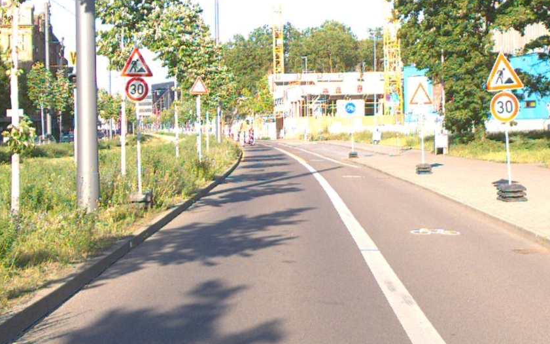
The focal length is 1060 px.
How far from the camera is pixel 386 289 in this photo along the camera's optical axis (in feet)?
33.9

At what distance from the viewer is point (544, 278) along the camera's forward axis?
11333 millimetres

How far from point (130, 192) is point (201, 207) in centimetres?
155

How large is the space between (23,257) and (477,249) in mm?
5916

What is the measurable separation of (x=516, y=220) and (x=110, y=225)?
21.2 ft

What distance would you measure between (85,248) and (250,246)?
264 centimetres

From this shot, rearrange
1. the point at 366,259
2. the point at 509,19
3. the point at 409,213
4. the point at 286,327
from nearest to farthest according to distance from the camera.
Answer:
the point at 286,327
the point at 366,259
the point at 409,213
the point at 509,19

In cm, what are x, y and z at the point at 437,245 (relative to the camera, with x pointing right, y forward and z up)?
(226, 1460, -97)

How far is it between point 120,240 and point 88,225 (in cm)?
112

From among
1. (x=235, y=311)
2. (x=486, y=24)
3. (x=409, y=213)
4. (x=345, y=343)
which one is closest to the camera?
(x=345, y=343)

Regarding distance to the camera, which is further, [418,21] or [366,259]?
[418,21]

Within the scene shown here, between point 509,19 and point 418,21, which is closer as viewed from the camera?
point 509,19

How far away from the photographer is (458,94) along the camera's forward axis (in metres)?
51.4

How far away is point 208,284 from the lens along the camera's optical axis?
429 inches

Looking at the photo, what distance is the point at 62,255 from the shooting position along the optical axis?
39.6 ft

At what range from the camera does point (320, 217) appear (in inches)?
755

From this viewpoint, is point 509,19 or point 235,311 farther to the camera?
point 509,19

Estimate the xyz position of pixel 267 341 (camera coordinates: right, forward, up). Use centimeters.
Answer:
(-6, 789, -119)

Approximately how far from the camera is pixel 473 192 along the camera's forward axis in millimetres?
23871

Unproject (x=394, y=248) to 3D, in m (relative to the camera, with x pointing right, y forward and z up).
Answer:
(1.61, 14.16, -0.97)

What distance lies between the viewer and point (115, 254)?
12.5 metres

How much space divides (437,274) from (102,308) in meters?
3.99

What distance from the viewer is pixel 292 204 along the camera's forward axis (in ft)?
73.0
